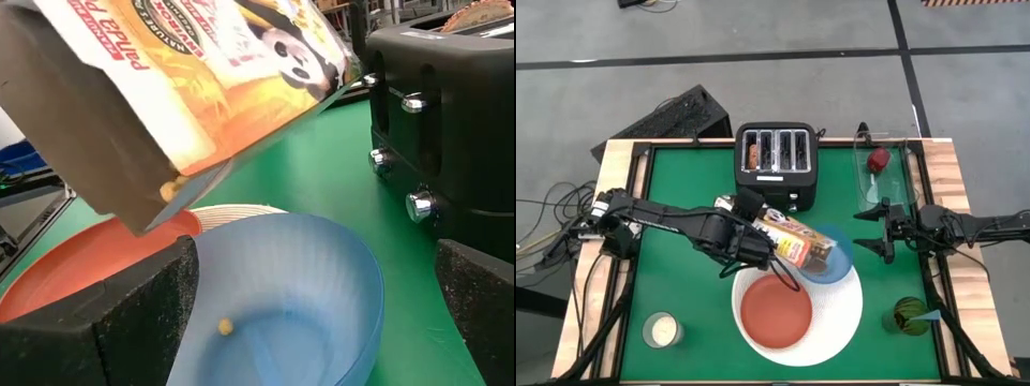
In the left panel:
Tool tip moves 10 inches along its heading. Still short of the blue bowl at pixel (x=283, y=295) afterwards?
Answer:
no
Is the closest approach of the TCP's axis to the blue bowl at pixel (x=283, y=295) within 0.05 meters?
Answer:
no
